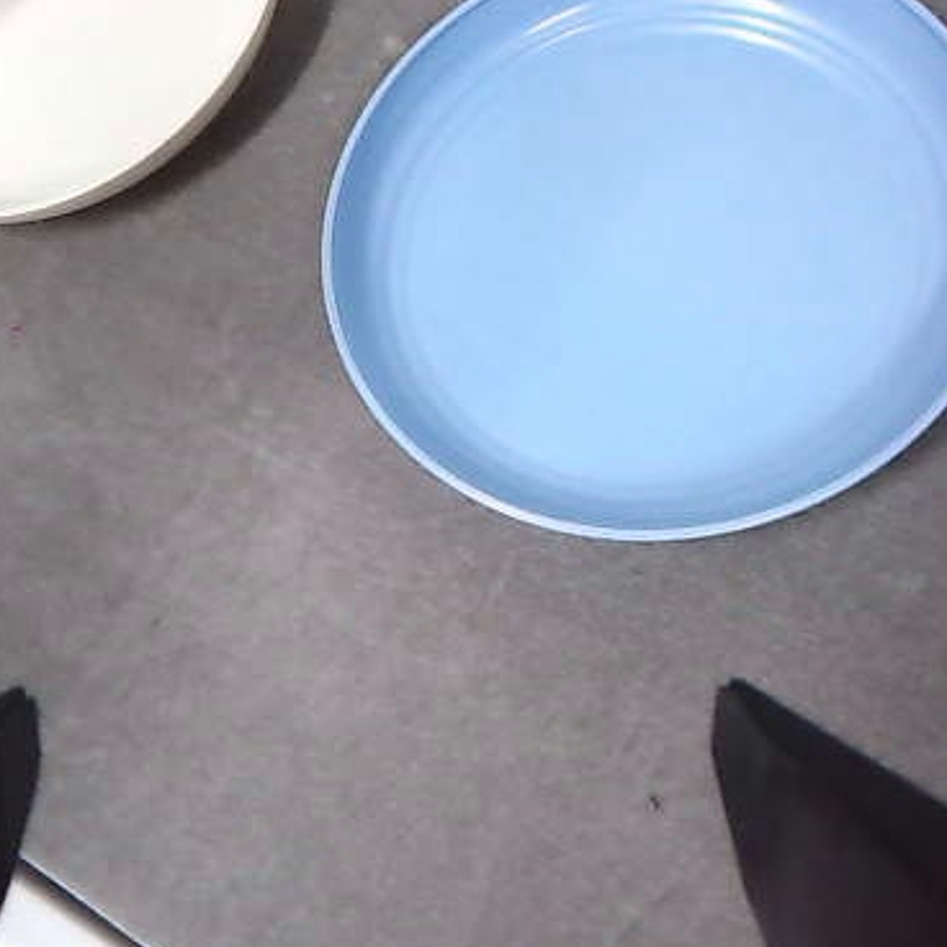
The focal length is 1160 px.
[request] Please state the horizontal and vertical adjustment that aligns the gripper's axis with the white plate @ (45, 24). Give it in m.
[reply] 0.129 left; 0.060 up
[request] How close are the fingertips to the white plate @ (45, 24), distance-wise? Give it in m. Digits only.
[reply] 0.407
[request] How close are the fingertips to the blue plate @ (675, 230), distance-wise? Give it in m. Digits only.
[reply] 0.276
